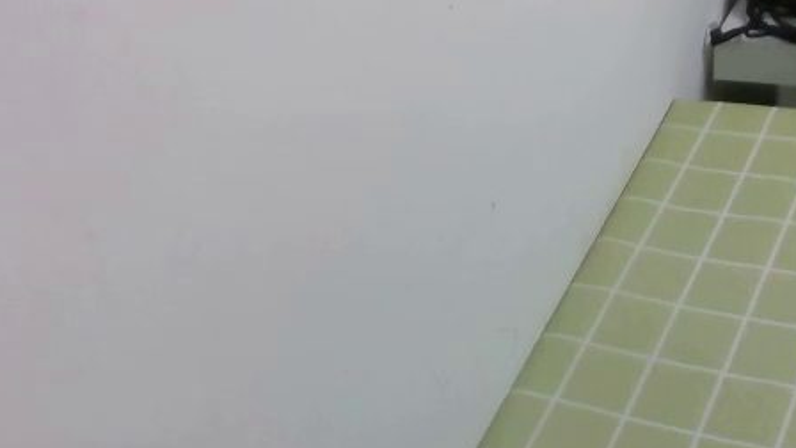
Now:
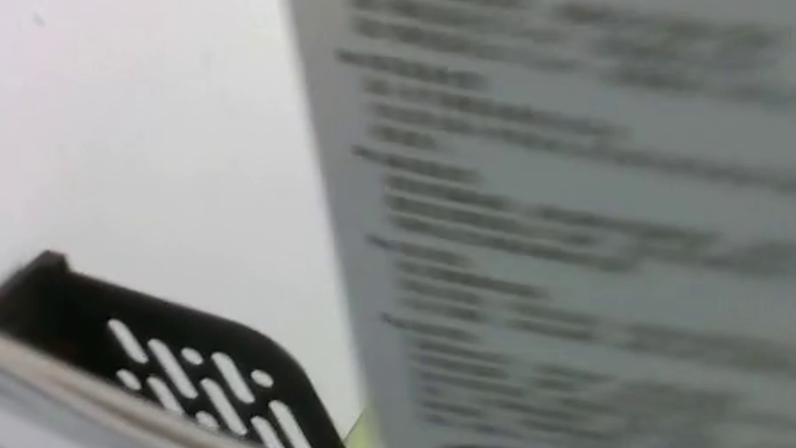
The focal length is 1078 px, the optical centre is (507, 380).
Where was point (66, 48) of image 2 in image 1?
out of view
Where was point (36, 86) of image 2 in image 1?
out of view
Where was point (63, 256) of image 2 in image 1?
out of view
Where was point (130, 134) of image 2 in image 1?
out of view
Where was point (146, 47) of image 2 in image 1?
out of view
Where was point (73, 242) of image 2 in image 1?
out of view
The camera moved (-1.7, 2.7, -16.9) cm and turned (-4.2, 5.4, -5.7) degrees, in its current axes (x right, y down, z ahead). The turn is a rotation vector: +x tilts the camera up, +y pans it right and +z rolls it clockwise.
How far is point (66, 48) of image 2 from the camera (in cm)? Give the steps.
In image 1: out of view, so can't triangulate
Depth by eye ≈ 33.8 cm
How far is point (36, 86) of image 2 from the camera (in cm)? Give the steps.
In image 1: out of view, so can't triangulate
Depth by eye ≈ 33.2 cm
